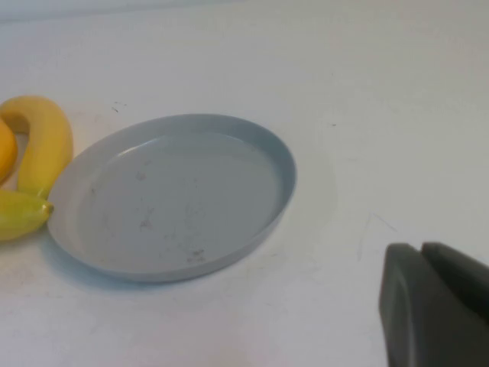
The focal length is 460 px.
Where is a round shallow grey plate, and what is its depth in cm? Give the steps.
Pixel: (173, 196)
Endpoints: (48, 223), (295, 173)
Size in the image = √((295 − 48)² + (223 − 173)²) = 252 px
True size ≈ 18.7 cm
Distance = focal length × true size / size in the image = 460 × 18.7 / 252 = 34.1 cm
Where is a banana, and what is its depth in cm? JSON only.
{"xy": [33, 115], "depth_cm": 41.4}
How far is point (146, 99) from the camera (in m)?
0.50
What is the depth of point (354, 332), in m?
0.26
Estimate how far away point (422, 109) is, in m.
0.43
